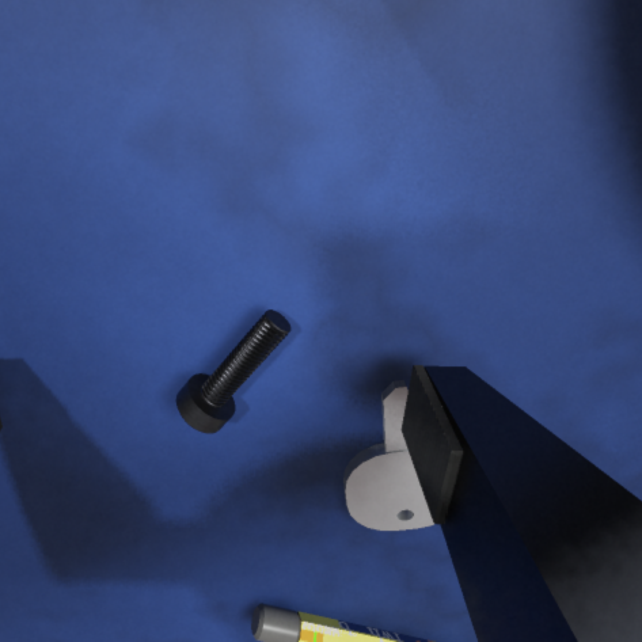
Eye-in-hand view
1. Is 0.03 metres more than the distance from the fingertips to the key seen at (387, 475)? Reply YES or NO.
NO.
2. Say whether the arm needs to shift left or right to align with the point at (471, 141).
right
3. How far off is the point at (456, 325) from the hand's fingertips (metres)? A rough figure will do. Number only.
0.05
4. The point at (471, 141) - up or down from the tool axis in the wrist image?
up
